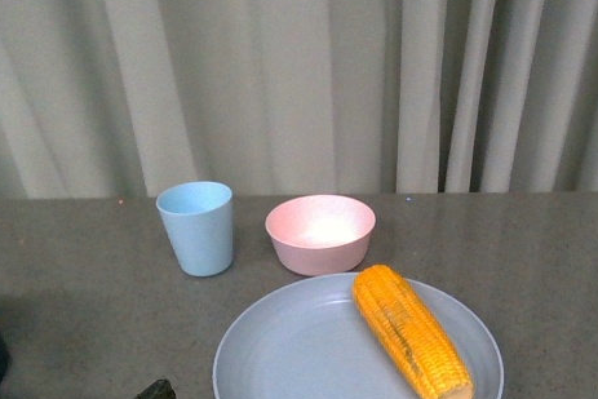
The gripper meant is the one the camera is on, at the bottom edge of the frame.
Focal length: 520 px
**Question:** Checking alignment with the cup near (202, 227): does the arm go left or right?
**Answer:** Left

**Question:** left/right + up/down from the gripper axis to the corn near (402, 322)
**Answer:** 3.7 cm right; 16.7 cm down

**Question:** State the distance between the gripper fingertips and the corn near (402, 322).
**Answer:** About 31.1 cm

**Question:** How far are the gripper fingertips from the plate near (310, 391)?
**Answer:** About 31.9 cm

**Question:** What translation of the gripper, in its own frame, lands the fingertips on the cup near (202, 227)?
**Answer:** 15.0 cm left; 14.5 cm down; 39.0 cm forward

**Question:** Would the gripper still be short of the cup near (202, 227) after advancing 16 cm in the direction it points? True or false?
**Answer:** True

